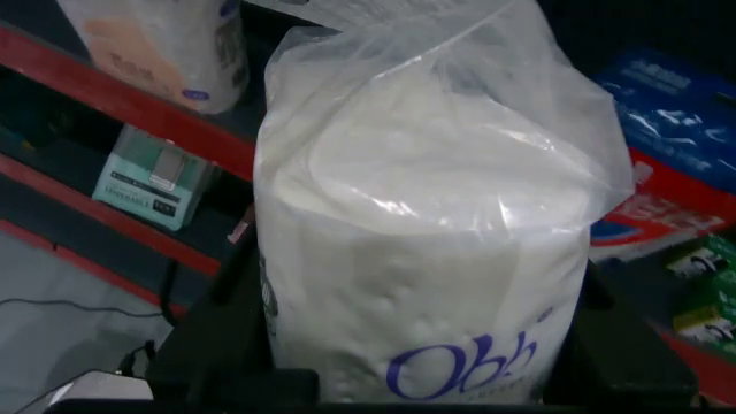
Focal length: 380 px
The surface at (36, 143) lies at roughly 29.3 inches from the camera.
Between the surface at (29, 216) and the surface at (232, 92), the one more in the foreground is the surface at (232, 92).
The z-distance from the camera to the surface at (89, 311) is 44.2 inches.
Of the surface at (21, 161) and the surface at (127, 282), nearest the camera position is the surface at (21, 161).
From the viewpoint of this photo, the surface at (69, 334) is 43.1 inches away.
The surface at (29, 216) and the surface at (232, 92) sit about 45.6 inches from each other.
